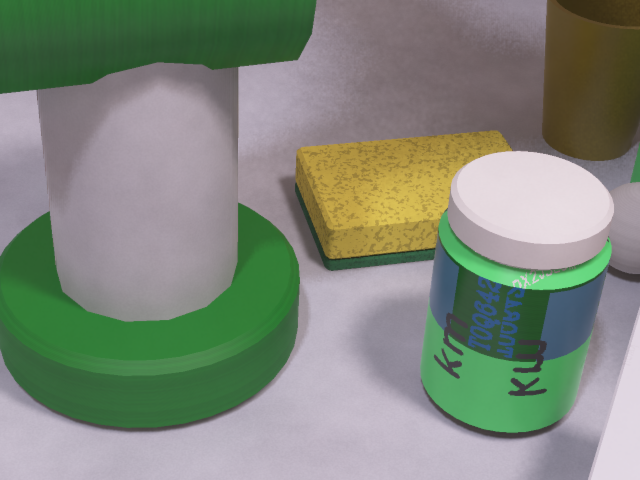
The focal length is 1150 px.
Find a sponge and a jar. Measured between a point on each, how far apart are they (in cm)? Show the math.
Sponge: pixel (383, 195), depth ≈ 53.8 cm
Jar: pixel (515, 290), depth ≈ 40.5 cm
Offset across the image ≈ 5.5 cm
Depth offset = 53.8 − 40.5 = 13.3 cm
Total distance = √(offset across the image² + depth offset²) = √(5.5² + 13.3²) = 14.4 cm
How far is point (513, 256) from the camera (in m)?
0.40
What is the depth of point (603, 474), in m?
0.33
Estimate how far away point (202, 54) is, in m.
0.38
